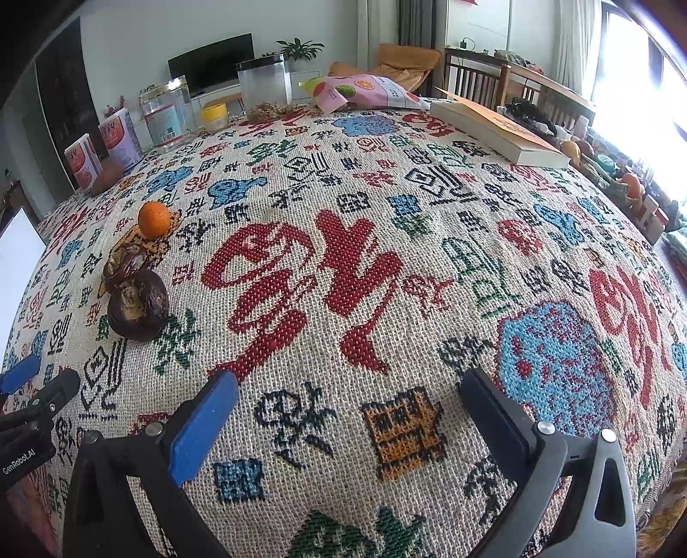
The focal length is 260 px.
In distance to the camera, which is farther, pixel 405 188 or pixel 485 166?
pixel 485 166

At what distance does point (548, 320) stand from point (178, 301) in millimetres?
226

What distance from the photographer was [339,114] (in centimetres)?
34.3

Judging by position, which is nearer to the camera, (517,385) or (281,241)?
(517,385)

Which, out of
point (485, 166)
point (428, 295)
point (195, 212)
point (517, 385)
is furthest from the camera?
point (485, 166)

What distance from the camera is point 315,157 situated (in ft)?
0.783

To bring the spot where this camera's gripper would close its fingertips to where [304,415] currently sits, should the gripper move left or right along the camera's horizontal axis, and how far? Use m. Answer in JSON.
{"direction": "left", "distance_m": 0.019}

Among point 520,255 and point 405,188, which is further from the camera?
point 405,188

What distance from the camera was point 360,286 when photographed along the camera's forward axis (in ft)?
0.467

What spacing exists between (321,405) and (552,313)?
0.144 m

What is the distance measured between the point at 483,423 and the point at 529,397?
0.042 meters

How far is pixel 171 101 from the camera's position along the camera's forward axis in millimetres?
264

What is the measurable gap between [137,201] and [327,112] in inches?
11.49

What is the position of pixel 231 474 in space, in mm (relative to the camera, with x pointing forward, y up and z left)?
(85, -76, 49)

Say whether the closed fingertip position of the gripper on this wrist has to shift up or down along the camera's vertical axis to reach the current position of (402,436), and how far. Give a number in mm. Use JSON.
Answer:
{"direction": "down", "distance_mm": 21}

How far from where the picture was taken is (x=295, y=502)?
80mm

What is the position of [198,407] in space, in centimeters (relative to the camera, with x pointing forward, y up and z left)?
(7.6, -3.9, 5.2)

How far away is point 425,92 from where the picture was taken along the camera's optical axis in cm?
173.4

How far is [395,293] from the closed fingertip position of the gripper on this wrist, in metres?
0.046

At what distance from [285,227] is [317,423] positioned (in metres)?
0.127

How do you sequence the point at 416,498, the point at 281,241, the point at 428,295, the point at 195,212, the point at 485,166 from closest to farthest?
the point at 416,498, the point at 428,295, the point at 281,241, the point at 195,212, the point at 485,166

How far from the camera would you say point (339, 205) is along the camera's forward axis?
187 mm

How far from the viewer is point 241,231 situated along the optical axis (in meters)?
0.176

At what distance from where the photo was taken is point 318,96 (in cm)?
32.8

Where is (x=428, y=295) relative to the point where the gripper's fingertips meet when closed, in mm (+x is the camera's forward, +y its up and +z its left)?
(8, 36, -42)

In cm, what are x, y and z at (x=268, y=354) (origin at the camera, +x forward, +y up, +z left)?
(12.0, -2.8, 3.7)

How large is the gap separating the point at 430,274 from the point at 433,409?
0.076 m
